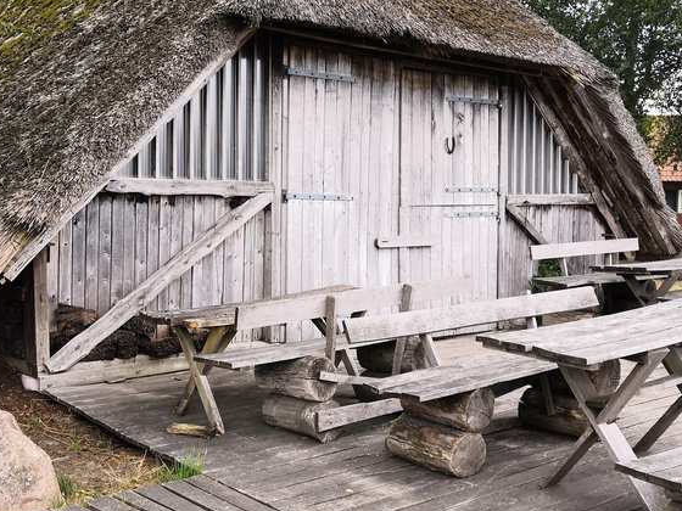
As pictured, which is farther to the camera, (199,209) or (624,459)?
(199,209)

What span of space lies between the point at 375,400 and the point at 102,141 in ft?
8.53

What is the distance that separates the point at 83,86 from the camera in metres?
6.42

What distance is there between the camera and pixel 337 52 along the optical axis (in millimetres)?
7832

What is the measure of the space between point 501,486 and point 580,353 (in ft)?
3.57

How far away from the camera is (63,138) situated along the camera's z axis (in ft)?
19.1

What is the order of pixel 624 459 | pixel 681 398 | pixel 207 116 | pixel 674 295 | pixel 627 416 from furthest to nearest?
pixel 674 295, pixel 207 116, pixel 627 416, pixel 681 398, pixel 624 459

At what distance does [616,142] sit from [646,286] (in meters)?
1.75

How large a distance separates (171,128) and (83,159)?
4.70 ft

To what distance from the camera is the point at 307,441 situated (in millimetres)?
5308

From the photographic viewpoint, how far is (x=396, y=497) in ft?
14.3

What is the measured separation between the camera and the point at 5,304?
690 cm

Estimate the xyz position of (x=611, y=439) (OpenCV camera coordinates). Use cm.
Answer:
(133, 91, 413)

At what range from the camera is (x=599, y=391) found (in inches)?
205

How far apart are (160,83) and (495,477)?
3.55m

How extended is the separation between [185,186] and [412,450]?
3.22 m

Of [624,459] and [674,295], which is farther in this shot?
[674,295]

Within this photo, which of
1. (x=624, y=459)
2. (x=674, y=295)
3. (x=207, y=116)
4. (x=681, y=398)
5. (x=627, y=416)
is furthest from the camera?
(x=674, y=295)

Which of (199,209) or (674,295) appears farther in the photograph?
(674,295)

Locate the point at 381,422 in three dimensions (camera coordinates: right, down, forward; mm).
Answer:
(278, 1148, 5699)

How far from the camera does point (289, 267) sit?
7.62 m

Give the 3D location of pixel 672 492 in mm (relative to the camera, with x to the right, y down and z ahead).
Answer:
(1483, 1060, 3762)

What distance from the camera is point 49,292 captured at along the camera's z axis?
6.38 metres
